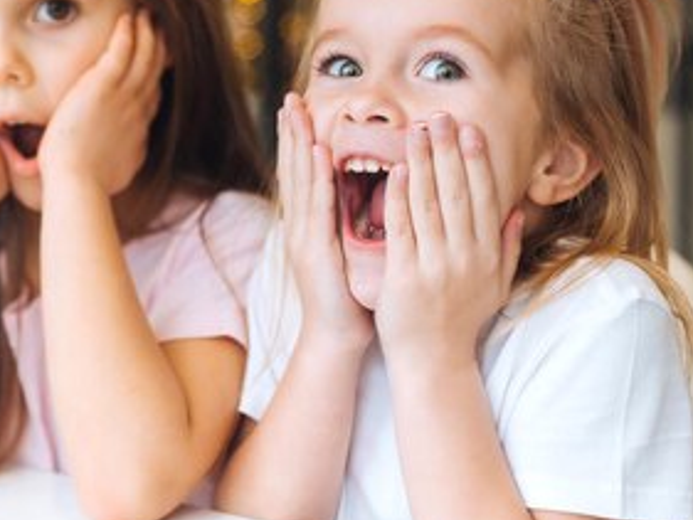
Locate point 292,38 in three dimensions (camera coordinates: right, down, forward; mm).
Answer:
(-126, -522, 3260)

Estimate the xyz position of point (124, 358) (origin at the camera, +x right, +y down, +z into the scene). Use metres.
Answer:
(-0.13, 0.06, 0.84)

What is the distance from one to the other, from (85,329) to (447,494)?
0.24m

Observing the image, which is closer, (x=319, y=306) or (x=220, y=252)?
(x=319, y=306)

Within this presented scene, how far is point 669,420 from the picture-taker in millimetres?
783

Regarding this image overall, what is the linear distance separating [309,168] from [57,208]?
177 mm

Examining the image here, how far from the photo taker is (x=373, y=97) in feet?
2.61

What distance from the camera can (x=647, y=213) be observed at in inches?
33.9

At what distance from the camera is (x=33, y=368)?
3.46 feet

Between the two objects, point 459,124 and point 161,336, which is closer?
point 459,124

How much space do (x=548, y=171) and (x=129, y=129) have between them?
0.29 metres

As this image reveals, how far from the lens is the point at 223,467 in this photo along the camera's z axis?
3.08 feet

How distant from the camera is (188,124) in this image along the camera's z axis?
1.04 metres

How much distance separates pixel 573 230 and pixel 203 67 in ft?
1.05

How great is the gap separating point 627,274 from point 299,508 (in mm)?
234

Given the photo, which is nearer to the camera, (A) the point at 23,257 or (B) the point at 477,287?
(B) the point at 477,287

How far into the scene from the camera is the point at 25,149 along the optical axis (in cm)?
98

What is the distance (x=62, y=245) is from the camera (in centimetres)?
87

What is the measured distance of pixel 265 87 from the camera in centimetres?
321

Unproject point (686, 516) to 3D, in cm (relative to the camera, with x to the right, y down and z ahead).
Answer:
(18, 14, 78)

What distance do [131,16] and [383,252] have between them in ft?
0.97
